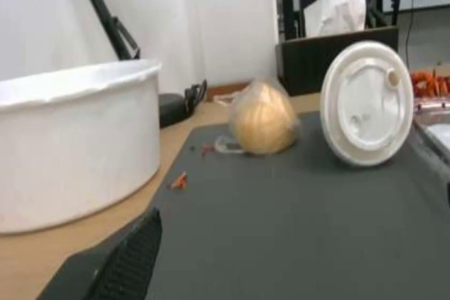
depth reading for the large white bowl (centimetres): 28.5
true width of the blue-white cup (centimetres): 8.7
